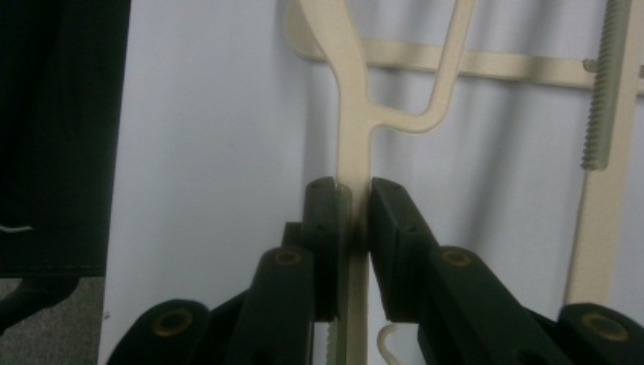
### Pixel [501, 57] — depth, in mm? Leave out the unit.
151

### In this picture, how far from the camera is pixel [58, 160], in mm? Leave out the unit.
270

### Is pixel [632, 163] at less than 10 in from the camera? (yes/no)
yes

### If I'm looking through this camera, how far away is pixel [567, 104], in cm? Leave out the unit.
15.2

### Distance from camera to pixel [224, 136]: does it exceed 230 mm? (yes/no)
no

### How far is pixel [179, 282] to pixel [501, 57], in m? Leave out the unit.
0.182

